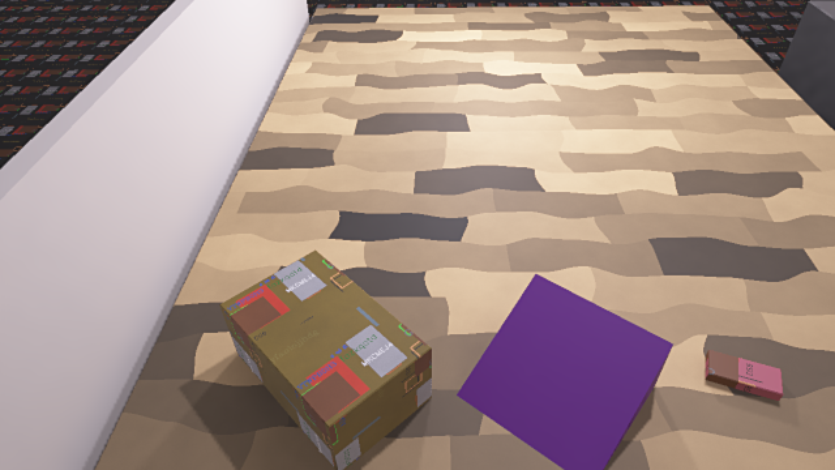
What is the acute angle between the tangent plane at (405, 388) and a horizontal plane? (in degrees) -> 90°.
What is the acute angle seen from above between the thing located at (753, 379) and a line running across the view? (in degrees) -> 22°.
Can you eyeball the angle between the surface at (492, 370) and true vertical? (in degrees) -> 64°.
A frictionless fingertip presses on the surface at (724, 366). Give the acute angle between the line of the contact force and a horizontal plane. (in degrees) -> 90°.
